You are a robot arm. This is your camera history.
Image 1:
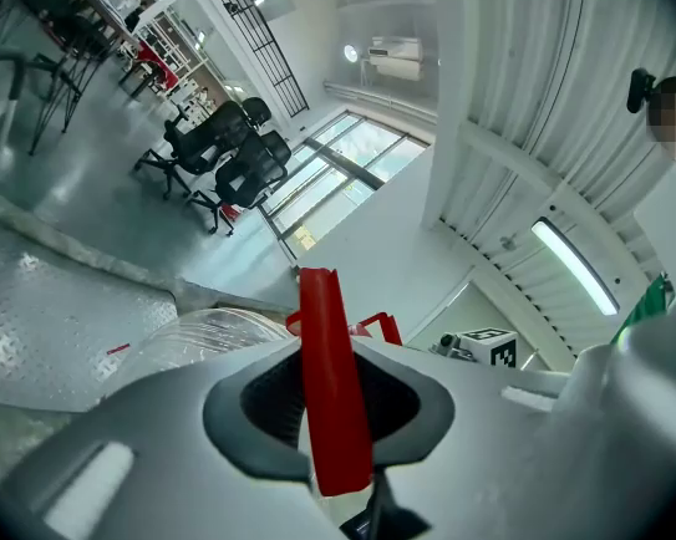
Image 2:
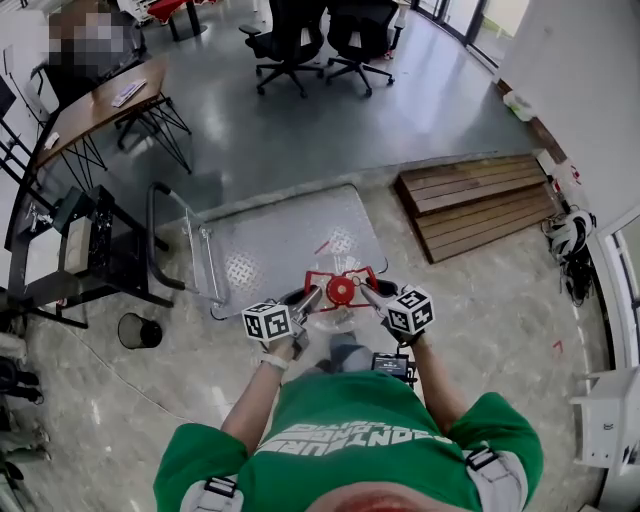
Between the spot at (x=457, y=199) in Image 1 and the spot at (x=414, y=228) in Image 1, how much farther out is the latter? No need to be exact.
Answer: Approximately 0.9 m
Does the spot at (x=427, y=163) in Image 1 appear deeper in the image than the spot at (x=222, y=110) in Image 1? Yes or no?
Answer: Yes
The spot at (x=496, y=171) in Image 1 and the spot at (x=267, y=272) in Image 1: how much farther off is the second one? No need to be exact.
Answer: Approximately 0.8 m
